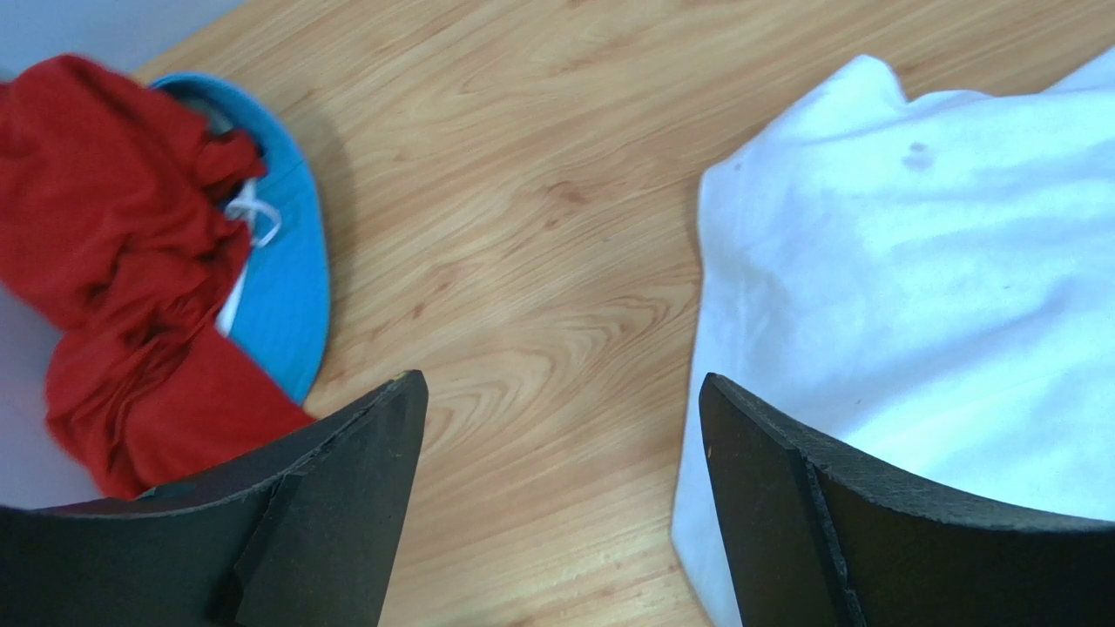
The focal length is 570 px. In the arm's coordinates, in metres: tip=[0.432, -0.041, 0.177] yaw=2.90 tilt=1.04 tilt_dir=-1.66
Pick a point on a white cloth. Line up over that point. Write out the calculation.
White cloth: at (908, 219)
Where the gripper would land: (643, 397)
Offset right in the image ≈ 0.122 m
Offset up in the image ≈ 0.075 m
Image right, in the arm's axes = (cos(yaw), sin(yaw)) = (cos(2.90), sin(2.90)) = (-0.971, 0.239)
Image up, in the arm's axes = (-sin(yaw), cos(yaw)) = (-0.239, -0.971)
Move = offset right · image right + offset up · image up = 0.122 · (-0.971, 0.239) + 0.075 · (-0.239, -0.971) = (-0.136, -0.044) m
Target = tip + move = (0.432, -0.041) + (-0.136, -0.044) = (0.296, -0.085) m
Distance to move = √((-0.136)² + (-0.044)²) = 0.143 m
Lined up before the move (within 0.02 m)? 0.143 ≥ 0.02, so no
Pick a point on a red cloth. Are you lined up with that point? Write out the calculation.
Red cloth: at (122, 249)
Where the gripper would land: (643, 397)
Offset right in the image ≈ -0.260 m
Offset up in the image ≈ 0.074 m
Image right, in the arm's axes = (cos(yaw), sin(yaw)) = (cos(2.90), sin(2.90)) = (-0.971, 0.239)
Image up, in the arm's axes = (-sin(yaw), cos(yaw)) = (-0.239, -0.971)
Move = offset right · image right + offset up · image up = -0.260 · (-0.971, 0.239) + 0.074 · (-0.239, -0.971) = (0.235, -0.134) m
Target = tip + move = (0.432, -0.041) + (0.235, -0.134) = (0.667, -0.175) m
Distance to move = √(0.235² + (-0.134)²) = 0.271 m
Lined up (within 0.02 m)? 0.271 ≥ 0.02, so no
